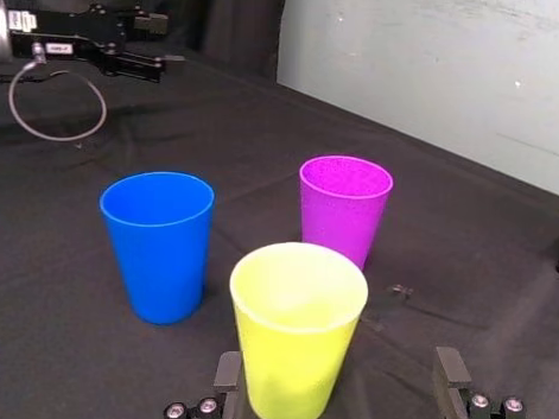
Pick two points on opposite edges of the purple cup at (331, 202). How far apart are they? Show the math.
Actual size ≈ 5.6 cm
Opposite edges: (301, 191), (380, 220)
Size in the image = √((380 - 301)² + (220 - 191)²) = 84 px
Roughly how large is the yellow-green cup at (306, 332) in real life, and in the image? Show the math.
Actual size ≈ 9.2 cm
Opposite edges: (291, 242), (320, 416)
Size in the image = √((320 - 291)² + (416 - 242)²) = 176 px
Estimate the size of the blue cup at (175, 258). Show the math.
Actual size ≈ 9.2 cm
Opposite edges: (148, 173), (192, 311)
Size in the image = √((192 - 148)² + (311 - 173)²) = 145 px
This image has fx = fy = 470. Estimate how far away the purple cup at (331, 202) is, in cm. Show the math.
Depth = focal length · actual size / size in the image = 470 · 5.6 / 84 = 31.3 cm
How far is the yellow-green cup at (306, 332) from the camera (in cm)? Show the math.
Depth = focal length · actual size / size in the image = 470 · 9.2 / 176 = 24.6 cm
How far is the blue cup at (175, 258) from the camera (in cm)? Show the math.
Depth = focal length · actual size / size in the image = 470 · 9.2 / 145 = 29.8 cm
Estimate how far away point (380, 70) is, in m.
0.93
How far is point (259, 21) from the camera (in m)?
0.95
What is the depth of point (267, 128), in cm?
59.6
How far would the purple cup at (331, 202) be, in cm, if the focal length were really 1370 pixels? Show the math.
Depth = focal length · actual size / size in the image = 1370 · 5.6 / 84 = 91.3 cm
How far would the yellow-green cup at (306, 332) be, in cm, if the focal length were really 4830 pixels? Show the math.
Depth = focal length · actual size / size in the image = 4830 · 9.2 / 176 = 252.5 cm
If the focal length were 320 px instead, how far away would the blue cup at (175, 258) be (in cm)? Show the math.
Depth = focal length · actual size / size in the image = 320 · 9.2 / 145 = 20.3 cm
